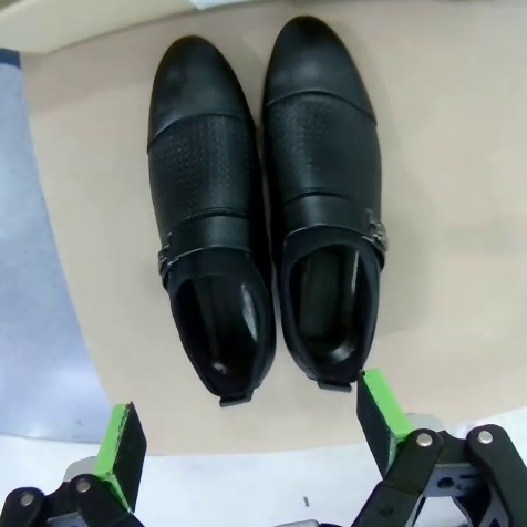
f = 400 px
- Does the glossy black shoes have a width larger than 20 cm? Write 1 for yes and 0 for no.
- 0
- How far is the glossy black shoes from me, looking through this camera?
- 25.5 cm
